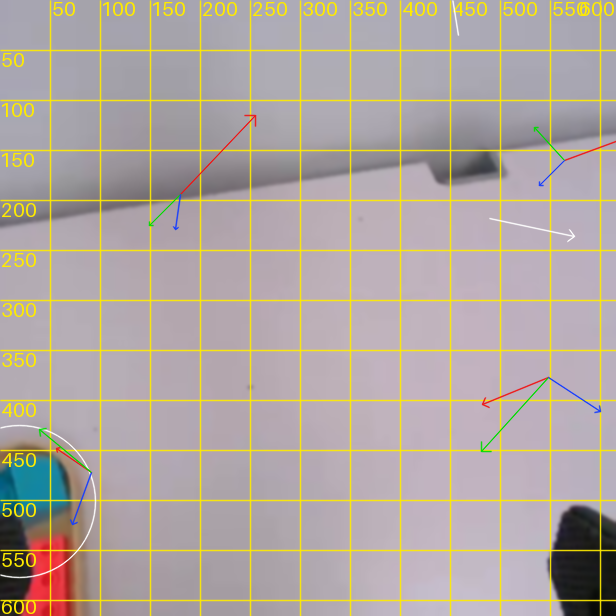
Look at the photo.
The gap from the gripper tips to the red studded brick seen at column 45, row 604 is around 0.262 m.
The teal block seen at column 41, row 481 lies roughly 0.269 m from the fingertips.
